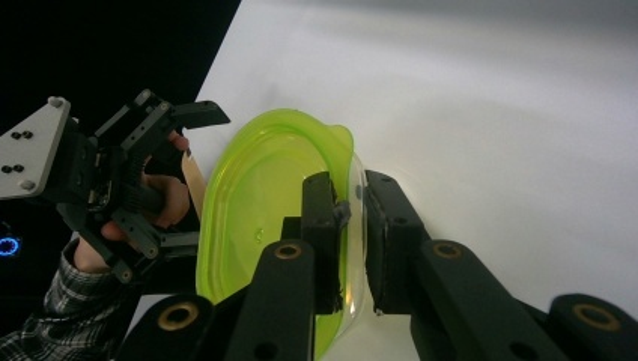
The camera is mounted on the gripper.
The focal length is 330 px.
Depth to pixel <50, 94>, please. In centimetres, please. Approx. 89.7 centimetres
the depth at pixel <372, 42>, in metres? Approx. 0.209 metres
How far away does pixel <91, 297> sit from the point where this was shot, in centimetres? Approx. 34.3 centimetres
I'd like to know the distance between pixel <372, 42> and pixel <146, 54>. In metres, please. Approx. 0.957 metres
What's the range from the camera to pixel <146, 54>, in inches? Approx. 37.4 inches
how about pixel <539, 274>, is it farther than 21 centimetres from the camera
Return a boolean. False
